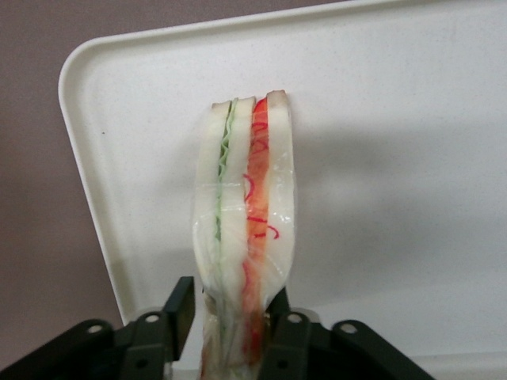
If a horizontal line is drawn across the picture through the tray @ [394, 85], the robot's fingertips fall below it.
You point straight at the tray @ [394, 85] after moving 0.095 m to the right and 0.113 m up.
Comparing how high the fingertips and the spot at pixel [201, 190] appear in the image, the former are lower.
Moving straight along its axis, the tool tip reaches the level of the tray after 0.038 m.
